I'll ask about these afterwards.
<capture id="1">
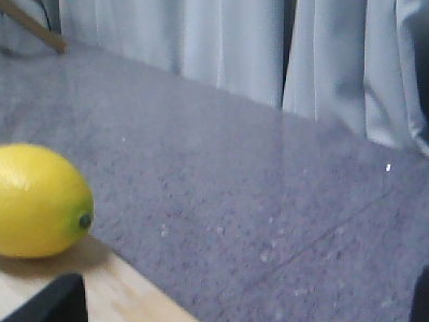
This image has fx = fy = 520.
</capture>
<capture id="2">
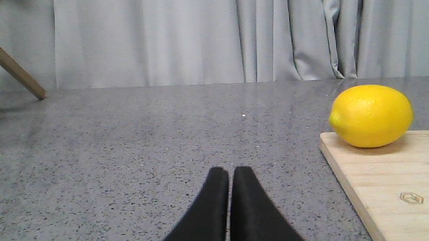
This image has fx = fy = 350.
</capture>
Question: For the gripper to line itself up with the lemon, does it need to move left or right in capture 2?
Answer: Right

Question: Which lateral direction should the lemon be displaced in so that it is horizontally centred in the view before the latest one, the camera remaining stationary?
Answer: Right

